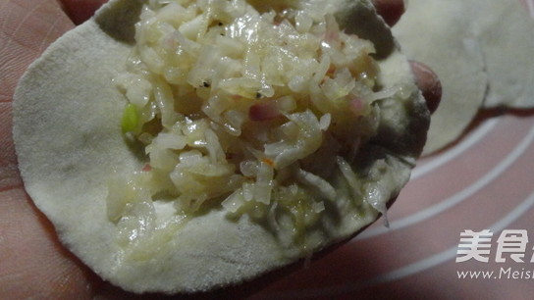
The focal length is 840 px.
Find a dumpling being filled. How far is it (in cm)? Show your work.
Pixel: (220, 115)
Edge pixels: (37, 206), (388, 32)
Size in pixels = sqrt((388 - 37)^2 + (206 - 32)^2) = 392 px
Real size: about 8.8 cm
Distance = focal length * real size / size in pixels = 840 * 8.8 / 392 = 18.9 cm
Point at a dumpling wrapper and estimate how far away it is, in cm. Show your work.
Pixel: (99, 147)
Edge pixels: (26, 185), (402, 56)
Size in pixels = sqrt((402 - 26)^2 + (185 - 56)^2) = 398 px
Real size: about 9.1 cm
Distance = focal length * real size / size in pixels = 840 * 9.1 / 398 = 19.2 cm
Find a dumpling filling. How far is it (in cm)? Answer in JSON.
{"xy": [240, 100], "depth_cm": 18.2}
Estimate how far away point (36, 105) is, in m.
0.189
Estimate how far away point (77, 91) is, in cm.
19.2
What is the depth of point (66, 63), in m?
0.194
